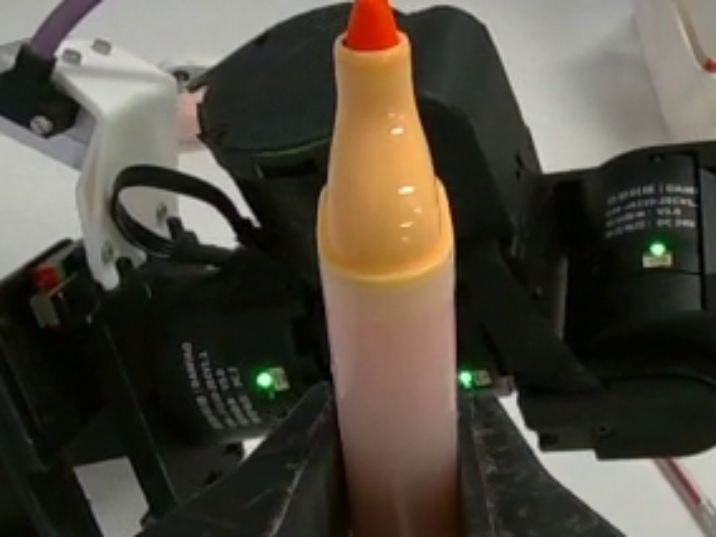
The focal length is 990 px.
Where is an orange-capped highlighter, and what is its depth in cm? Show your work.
Position in the image: (384, 243)
Edge pixels: (328, 340), (454, 337)
Apparent span = √((454 − 328)² + (340 − 337)²) = 126 px
Actual span ≈ 1.3 cm
Distance from the camera = focal length × actual span / apparent span = 990 × 1.3 / 126 = 10.2 cm
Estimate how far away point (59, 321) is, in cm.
27.0
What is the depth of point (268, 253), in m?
0.25
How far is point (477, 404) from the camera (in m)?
0.14
